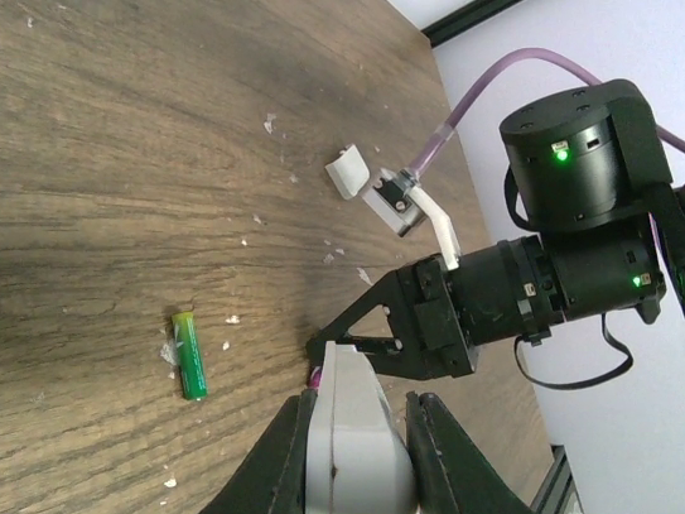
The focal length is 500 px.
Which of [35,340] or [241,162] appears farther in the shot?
[241,162]

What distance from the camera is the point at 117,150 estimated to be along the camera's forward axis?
0.257 metres

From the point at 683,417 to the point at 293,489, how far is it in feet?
2.677

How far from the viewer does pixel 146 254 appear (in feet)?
0.833

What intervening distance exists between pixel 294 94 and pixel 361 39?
0.704 feet

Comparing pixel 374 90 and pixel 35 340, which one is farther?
pixel 374 90

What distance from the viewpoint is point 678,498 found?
68.8cm

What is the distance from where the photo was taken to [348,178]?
435 millimetres

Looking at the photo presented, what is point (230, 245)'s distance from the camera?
30.4 centimetres

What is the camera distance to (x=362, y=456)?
0.069 m

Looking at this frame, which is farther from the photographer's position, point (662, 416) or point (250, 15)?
point (662, 416)

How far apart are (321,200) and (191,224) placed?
0.141 meters

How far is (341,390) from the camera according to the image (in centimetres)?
9.0

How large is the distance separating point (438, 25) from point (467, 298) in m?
0.729

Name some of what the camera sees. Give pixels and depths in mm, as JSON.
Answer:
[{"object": "remote control", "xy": [355, 457], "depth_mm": 70}, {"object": "small green cylindrical battery", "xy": [188, 355], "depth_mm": 246}]

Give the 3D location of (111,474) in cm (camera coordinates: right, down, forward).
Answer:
(-9.6, 9.0, 20.9)

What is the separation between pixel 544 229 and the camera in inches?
10.42

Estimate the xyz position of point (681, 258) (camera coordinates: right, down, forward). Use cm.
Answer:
(17.0, 0.1, 23.9)
